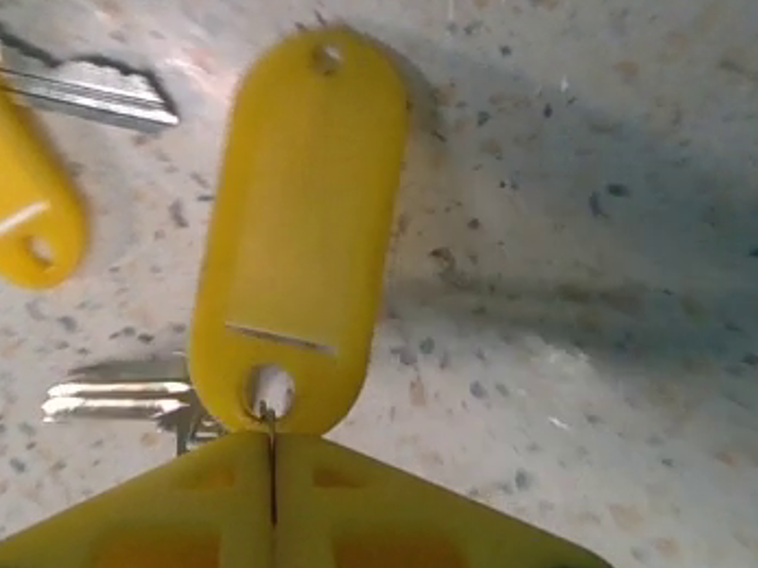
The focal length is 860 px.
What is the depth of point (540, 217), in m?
0.100
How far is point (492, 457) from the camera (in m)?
0.113
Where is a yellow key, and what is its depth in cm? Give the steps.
Location: (302, 221)
Opposite edges: (276, 365), (339, 28)
Size in pixels = √((339 − 276)² + (365 − 28)²) = 343 px
Physical size ≈ 3.9 cm
Distance from the camera = focal length × physical size ÷ size in pixels = 860 × 3.9 ÷ 343 = 9.8 cm
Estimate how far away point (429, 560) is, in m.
0.071
